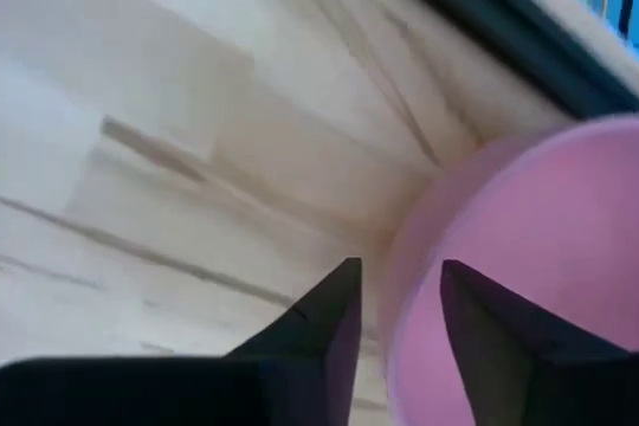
Prompt: The innermost bowl at x=598, y=226, left of the hand or right of it? Use a full sentence.
Response: The innermost bowl at x=598, y=226 is positioned to the gripper's right.

Prompt: Is the innermost bowl at x=598, y=226 beyond where the jaws end up after a 3.7cm advance along their pointing direction?
Response: yes

